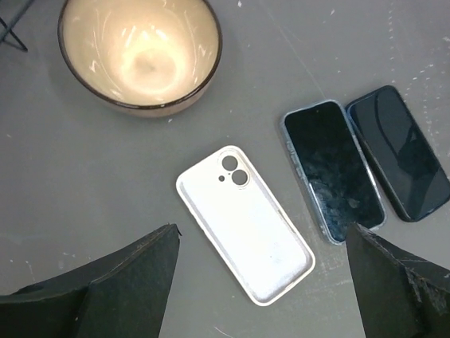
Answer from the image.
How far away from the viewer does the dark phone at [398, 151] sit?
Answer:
0.348 m
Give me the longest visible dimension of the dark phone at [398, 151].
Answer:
0.152 m
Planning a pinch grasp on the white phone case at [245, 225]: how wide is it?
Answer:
0.077 m
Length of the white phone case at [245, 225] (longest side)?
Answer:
0.155 m
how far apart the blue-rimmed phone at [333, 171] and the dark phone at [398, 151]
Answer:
0.084 m
